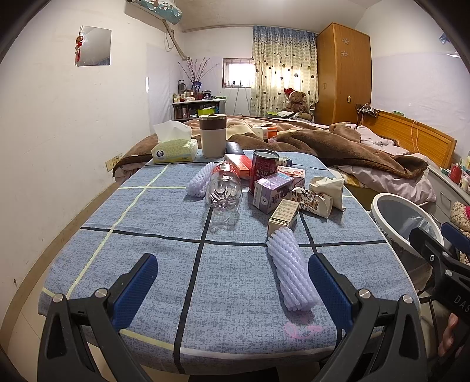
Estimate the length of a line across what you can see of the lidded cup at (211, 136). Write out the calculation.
Actual span ≈ 7.7 cm
Edge pixels: (200, 136), (225, 136)
Span in the image = 225 − 200 = 25 px
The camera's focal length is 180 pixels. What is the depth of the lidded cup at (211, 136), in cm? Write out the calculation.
Depth = focal length × actual span / span in the image = 180 × 7.7 / 25 = 55.4 cm
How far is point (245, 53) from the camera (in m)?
2.095
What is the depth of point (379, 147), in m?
0.888
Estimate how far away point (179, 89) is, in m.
2.337
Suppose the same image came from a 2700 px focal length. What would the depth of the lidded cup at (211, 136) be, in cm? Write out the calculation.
Depth = focal length × actual span / span in the image = 2700 × 7.7 / 25 = 831.6 cm
